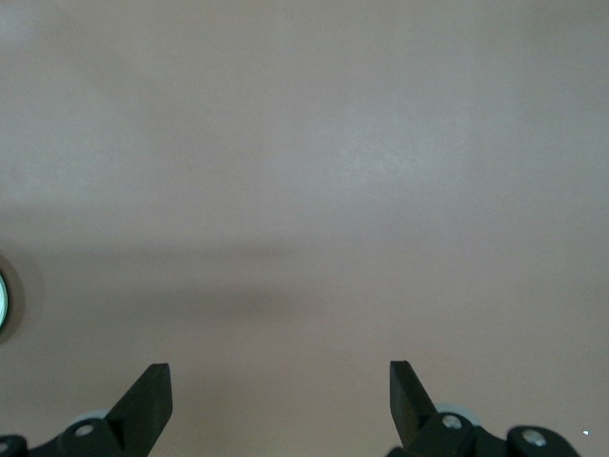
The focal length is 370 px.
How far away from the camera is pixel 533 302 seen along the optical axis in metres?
0.626

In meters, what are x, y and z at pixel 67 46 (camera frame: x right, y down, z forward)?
(-0.388, -0.299, 0.606)

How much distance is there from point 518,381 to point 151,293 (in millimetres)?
661

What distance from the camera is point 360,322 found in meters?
0.641

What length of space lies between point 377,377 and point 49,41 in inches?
31.17

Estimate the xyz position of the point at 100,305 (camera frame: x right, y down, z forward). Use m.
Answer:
(-0.362, 0.137, 0.655)

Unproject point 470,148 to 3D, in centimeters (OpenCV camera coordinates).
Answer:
(26.9, -13.0, 60.1)

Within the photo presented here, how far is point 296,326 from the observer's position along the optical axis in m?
0.646

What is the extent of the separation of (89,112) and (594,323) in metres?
0.924

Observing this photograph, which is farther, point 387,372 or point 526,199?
point 387,372

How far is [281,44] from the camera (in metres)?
0.593

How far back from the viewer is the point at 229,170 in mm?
620

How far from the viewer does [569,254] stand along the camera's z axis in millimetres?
614

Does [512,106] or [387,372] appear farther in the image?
[387,372]

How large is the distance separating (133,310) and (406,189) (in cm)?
51.6

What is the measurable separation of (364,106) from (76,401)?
73.4 centimetres

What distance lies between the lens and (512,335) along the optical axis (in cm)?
63.4

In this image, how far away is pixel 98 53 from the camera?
0.606 m

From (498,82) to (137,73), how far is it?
583 mm

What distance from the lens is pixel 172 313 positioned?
652 millimetres

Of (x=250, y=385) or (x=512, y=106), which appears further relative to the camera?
(x=250, y=385)
